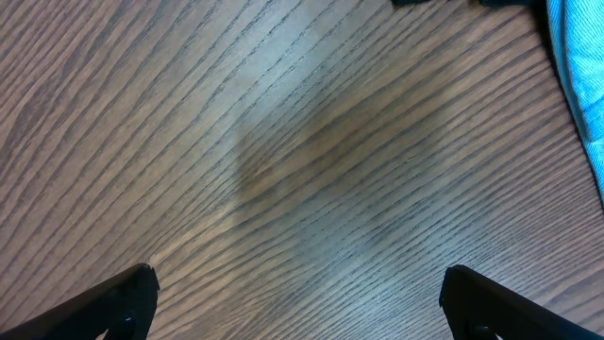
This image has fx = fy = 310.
Counting only the direction the gripper points, the blue cloth at (578,62) is ahead of the jaw tips by 0.08 m.
Relative to the jaws, the side-to-side position of the blue cloth at (578,62) is 0.13 m to the right.
